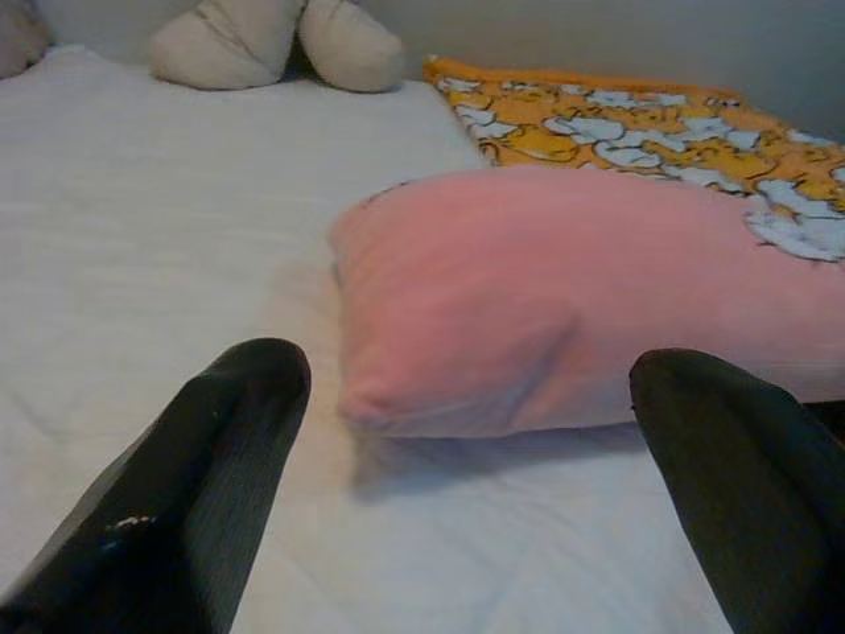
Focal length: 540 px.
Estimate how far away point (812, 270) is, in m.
0.34
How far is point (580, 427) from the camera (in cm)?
33.5
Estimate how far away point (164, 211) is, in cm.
56.2
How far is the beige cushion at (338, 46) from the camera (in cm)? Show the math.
Real size ≈ 18.0 cm
Edge pixels: (303, 46), (402, 46)
Apparent size = 402 - 303 = 99 px
Depth = focal length * real size / apparent size = 540 * 18.0 / 99 = 98.2 cm
